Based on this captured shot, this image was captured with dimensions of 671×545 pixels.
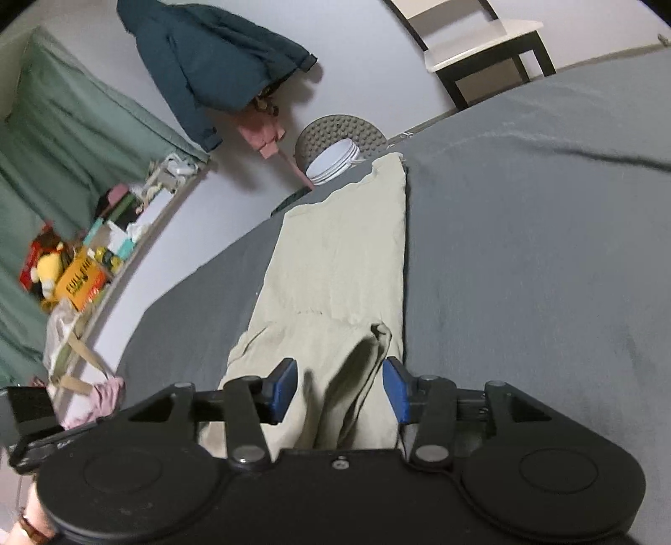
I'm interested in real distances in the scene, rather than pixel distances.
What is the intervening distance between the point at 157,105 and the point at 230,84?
1.334 feet

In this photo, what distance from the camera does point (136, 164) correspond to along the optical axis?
1.136 metres

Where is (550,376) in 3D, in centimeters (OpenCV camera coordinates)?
(10.1, 4.1, 12.2)

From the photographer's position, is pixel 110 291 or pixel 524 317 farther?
pixel 110 291

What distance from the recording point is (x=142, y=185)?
122.7cm

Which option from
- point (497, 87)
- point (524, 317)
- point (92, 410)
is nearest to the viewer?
point (524, 317)

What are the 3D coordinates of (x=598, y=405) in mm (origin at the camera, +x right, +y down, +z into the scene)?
(115, 51, 97)

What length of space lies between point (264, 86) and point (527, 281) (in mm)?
1234

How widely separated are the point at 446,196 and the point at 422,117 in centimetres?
132.8

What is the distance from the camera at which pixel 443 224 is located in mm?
233

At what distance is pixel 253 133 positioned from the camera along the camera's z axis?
1.153 m

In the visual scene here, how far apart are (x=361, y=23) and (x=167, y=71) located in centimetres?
81.5

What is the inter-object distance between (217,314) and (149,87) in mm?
1294

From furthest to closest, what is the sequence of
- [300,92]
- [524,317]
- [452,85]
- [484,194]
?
[300,92] → [452,85] → [484,194] → [524,317]

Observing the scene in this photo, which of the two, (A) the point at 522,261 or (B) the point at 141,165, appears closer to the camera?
(A) the point at 522,261

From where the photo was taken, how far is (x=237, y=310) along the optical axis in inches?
15.31

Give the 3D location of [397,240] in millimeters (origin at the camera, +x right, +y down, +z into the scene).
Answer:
(43, -39, 237)

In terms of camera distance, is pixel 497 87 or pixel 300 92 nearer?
pixel 497 87

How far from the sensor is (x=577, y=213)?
0.508 feet

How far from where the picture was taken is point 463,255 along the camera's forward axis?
203mm

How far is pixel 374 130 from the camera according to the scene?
1399 mm

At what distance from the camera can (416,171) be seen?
1.006 ft

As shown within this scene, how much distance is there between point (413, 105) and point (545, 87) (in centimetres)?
120.7
